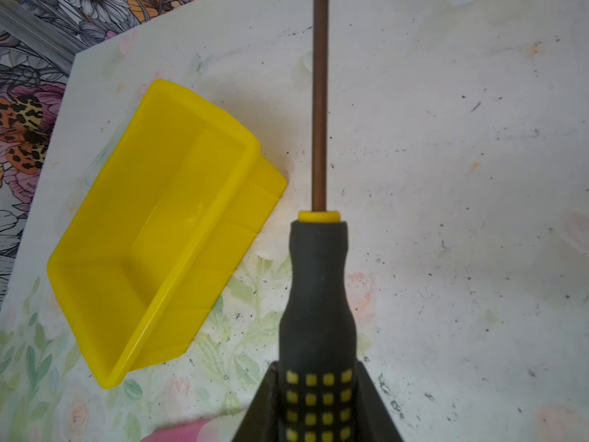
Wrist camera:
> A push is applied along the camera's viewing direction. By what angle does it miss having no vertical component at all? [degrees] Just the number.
59
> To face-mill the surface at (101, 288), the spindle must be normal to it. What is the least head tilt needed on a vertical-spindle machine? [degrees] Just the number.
86
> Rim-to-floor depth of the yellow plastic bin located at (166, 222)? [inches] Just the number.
2.9
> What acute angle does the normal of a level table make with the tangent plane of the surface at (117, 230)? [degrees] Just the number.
9
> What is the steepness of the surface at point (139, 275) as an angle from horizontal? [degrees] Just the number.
2
